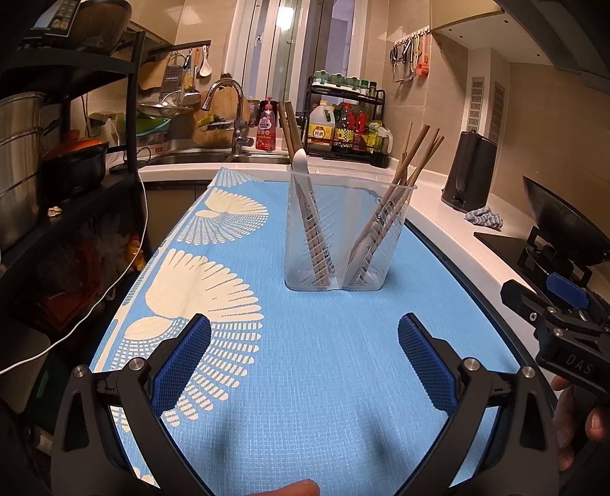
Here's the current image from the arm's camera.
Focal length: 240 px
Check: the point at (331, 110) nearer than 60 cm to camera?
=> No.
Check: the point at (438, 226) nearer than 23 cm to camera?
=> No.
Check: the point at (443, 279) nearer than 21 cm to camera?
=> No.
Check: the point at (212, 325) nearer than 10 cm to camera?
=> No.
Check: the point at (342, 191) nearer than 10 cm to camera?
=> No.
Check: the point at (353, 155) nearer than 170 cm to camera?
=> Yes.
